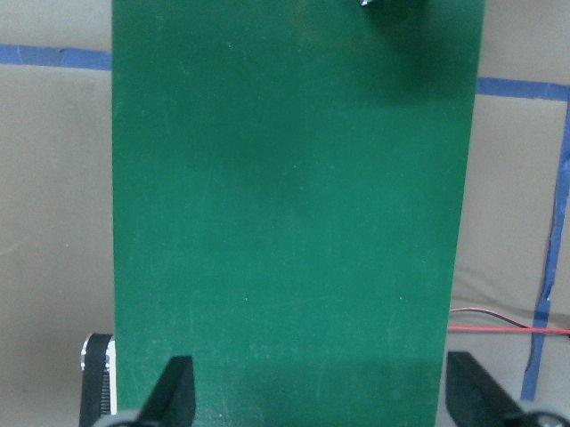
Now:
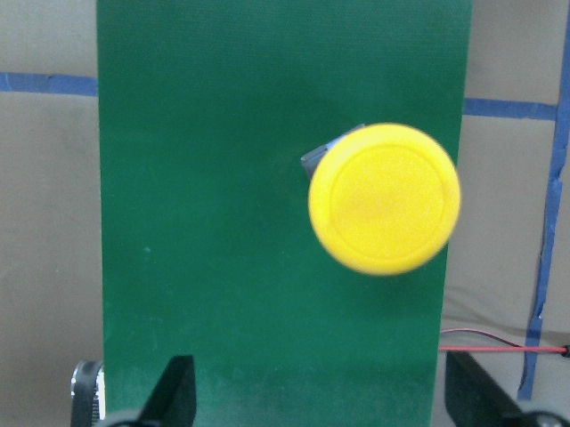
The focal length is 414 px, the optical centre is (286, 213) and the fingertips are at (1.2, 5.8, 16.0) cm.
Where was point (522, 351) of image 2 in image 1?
[529, 333]
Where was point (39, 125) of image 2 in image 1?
[51, 99]
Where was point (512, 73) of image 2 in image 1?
[525, 52]
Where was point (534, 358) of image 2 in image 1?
[541, 340]
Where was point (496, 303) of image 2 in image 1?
[504, 285]
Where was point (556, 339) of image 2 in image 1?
[563, 321]
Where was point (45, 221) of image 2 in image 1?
[55, 195]
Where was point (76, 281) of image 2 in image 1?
[86, 256]
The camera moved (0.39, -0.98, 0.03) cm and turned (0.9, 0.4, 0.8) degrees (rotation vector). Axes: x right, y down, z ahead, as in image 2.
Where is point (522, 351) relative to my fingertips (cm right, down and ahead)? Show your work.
Match in image 1: (529, 333)
Lens distortion: small
Corrected for the turn = (529, 333) rotated by (-0.9, -0.4, -0.8) degrees = (528, 336)
Disparity in y = 336 - 351 = -15 px
Pixels from centre = 336 - 213 = 123 px
Depth = (focal length * move down - pixels from centre * move ahead) / disparity = (414 * (-0.98) - 123 * 0.03) / (-15) = (-405.72 - 3.69) / (-15) = -409.41 / (-15) = 27.3 cm
Right of the camera = (x - centre x) * depth / focal length = (522 - 286) * 27.3 / 414 = 15.6 cm
Down from the camera = (y - centre y) * depth / focal length = (351 - 213) * 27.3 / 414 = 9.1 cm
From the fingertips = (right, down, depth) - fingertips = (15.6, 9.1, 27.3) - (1.2, 5.8, 16.0) = (14.4, 3.3, 11.3) cm
Would the fingertips close on that exact spot? no
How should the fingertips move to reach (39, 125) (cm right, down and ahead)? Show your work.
Match in image 1: (51, 99)
Lens distortion: small, but the parallax is too slight for a reliable depth
Depth: about 23.2 cm
Right of the camera = (x - centre x) * depth / focal length = (39 - 286) * 23.2 / 414 = -13.8 cm
Down from the camera = (y - centre y) * depth / focal length = (125 - 213) * 23.2 / 414 = -4.9 cm
From the fingertips = (right, down, depth) - fingertips = (-13.8, -4.9, 23.2) - (1.2, 5.8, 16.0) = (-15.0, -10.7, 7.2) cm
Would the fingertips close on that exact spot? no
